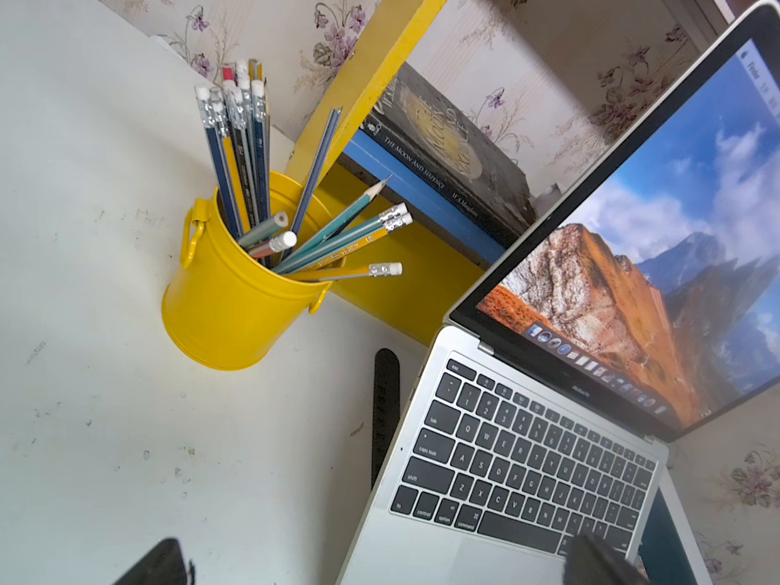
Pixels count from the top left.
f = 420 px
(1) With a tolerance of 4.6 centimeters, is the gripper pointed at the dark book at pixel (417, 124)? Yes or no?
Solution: No
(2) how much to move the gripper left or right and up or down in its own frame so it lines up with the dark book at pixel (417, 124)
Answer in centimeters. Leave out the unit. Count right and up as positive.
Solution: 3.2, 5.9
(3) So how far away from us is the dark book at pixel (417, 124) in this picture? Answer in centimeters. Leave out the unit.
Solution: 39.0
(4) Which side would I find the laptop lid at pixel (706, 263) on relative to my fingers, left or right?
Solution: right
